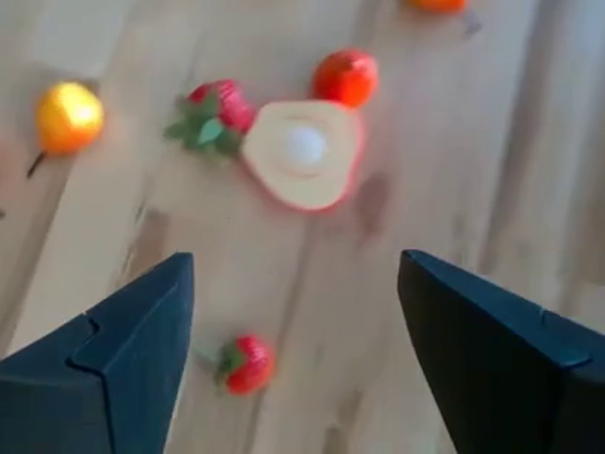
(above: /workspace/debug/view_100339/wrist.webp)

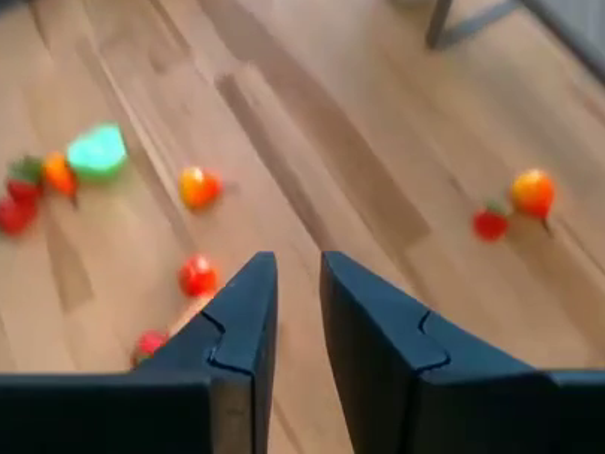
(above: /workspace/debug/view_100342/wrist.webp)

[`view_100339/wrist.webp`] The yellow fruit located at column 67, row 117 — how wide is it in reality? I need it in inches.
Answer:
about 1.2 inches
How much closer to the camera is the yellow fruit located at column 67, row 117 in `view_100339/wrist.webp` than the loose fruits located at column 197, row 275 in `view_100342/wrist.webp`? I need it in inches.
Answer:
6.1 inches
